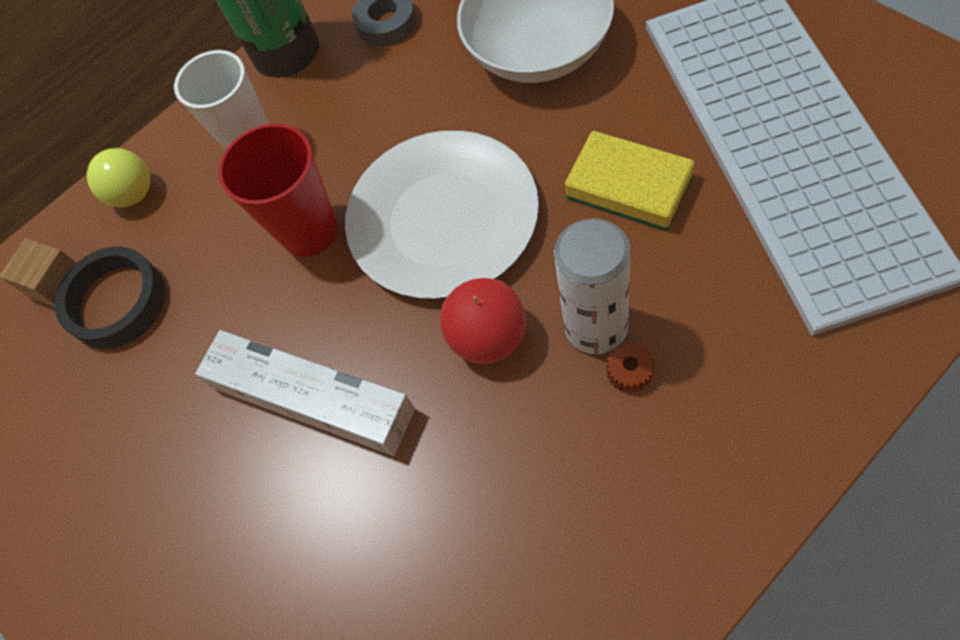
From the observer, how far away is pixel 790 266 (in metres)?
0.668

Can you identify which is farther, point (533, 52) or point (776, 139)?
point (533, 52)

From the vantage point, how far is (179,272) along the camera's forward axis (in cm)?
77.6

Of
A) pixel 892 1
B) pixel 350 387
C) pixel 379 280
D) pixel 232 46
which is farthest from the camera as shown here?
pixel 892 1

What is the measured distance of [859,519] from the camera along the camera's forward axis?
1.361 metres

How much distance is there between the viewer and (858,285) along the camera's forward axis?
651 millimetres

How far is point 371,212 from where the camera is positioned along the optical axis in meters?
0.758

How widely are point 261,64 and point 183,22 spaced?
44.6 cm

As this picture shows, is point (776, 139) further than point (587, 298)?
Yes

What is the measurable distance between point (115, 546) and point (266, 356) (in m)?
0.198

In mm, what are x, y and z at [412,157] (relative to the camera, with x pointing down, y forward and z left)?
(-155, 775, 64)

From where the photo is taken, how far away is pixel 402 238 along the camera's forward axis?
0.749 m

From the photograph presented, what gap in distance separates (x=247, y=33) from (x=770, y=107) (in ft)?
1.665

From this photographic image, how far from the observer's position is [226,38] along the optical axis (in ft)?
4.181

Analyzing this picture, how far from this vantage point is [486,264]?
2.343 feet

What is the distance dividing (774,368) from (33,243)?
67.2cm

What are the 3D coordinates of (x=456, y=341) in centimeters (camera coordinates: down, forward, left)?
(1.7, 64.7, 1.9)

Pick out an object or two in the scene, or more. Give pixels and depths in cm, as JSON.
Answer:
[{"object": "cup", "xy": [270, 174], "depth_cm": 73.4}]
